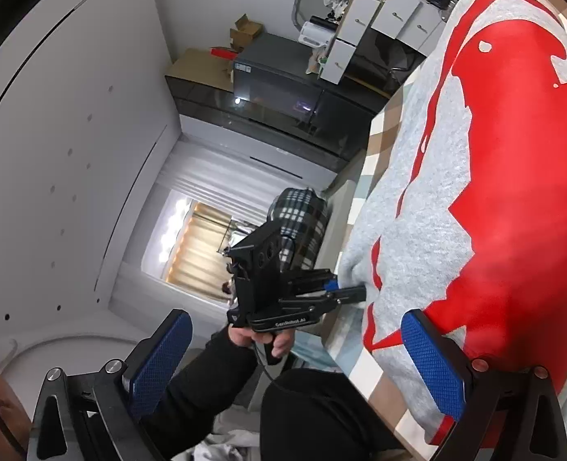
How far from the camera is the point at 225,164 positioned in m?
3.423

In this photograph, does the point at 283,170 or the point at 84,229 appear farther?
the point at 283,170

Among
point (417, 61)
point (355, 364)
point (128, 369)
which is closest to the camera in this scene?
point (128, 369)

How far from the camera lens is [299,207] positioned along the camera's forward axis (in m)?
0.557

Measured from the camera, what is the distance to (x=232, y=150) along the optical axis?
10.678 ft

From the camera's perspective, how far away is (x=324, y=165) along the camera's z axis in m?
2.845

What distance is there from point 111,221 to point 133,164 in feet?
2.377

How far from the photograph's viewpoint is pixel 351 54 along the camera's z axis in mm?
1238

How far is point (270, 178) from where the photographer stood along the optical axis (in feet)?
11.400

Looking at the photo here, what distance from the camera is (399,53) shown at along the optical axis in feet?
3.914

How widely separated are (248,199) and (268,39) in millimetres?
2120

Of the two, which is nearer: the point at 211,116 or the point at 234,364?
the point at 234,364

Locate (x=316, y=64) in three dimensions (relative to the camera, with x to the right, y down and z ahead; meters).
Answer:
(0.218, -1.179, 1.492)

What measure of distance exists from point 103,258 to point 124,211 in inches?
25.67

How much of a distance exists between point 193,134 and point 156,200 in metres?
1.063

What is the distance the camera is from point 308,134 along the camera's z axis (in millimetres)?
2423

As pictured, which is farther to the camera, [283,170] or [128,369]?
[283,170]

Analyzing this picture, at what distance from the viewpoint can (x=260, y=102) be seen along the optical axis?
204.1cm

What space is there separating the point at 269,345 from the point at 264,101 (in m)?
2.165

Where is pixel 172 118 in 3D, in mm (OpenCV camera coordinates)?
(-1498, -1497, 2885)

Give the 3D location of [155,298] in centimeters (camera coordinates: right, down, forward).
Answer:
(-173.4, 89.7, 297.9)

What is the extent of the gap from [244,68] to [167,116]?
1.626 m

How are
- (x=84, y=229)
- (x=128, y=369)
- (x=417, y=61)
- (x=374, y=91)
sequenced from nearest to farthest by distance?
(x=128, y=369) → (x=417, y=61) → (x=374, y=91) → (x=84, y=229)
